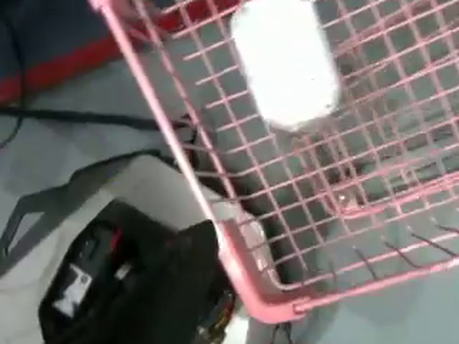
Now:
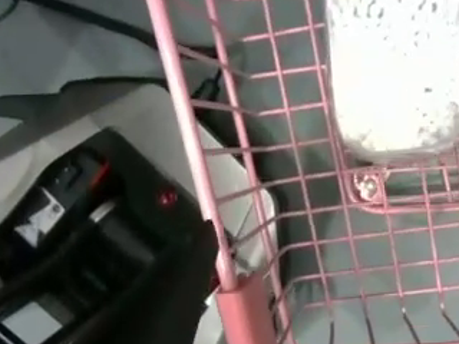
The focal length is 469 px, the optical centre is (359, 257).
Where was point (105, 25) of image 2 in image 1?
[95, 120]
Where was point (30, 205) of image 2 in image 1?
[62, 281]
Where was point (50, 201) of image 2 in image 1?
[78, 274]
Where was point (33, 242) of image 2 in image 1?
[70, 313]
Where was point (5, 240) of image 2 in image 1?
[46, 317]
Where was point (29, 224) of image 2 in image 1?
[64, 298]
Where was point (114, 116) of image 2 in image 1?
[117, 189]
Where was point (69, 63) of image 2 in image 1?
[72, 158]
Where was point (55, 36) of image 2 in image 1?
[56, 140]
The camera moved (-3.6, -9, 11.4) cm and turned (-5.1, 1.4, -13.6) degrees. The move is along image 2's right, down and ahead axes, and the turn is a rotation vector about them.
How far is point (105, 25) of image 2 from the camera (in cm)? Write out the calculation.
In image 1: (95, 120)
Lens distortion: too large to triangulate
Depth ≈ 84.4 cm
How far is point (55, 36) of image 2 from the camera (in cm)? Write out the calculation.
In image 1: (56, 140)
Lens distortion: too large to triangulate
Depth ≈ 87.2 cm
